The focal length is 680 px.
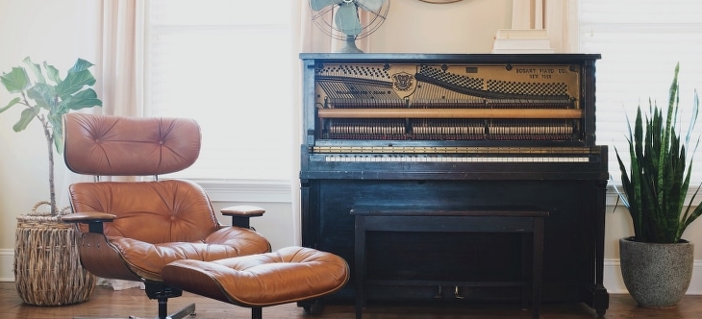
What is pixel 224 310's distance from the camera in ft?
11.8

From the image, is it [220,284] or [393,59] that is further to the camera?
[393,59]

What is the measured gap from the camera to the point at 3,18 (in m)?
4.35

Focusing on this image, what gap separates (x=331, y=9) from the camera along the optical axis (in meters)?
4.02

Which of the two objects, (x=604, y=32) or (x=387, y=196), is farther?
(x=604, y=32)

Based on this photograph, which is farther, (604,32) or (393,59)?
(604,32)

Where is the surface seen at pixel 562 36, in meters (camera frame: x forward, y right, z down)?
(3.99, 1.24, -0.72)

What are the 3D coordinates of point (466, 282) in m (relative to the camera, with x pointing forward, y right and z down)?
(3.38, 0.58, 0.61)

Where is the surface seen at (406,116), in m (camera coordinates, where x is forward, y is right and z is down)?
(3.50, 0.29, -0.22)

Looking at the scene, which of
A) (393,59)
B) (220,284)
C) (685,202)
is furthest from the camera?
(685,202)

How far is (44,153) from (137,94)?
30.6 inches

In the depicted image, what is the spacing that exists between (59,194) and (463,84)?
2.63 m

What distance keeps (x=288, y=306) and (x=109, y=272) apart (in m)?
1.19

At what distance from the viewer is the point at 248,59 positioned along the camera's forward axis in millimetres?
4353

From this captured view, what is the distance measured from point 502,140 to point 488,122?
0.43 feet

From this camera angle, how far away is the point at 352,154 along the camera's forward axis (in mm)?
3432

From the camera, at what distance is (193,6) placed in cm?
437

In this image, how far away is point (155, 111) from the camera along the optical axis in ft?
14.2

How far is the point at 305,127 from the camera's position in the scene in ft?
11.6

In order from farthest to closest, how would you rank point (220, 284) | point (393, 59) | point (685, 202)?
point (685, 202) → point (393, 59) → point (220, 284)

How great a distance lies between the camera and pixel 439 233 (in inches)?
140

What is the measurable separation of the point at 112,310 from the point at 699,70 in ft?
12.2

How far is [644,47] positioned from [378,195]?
2.00 metres
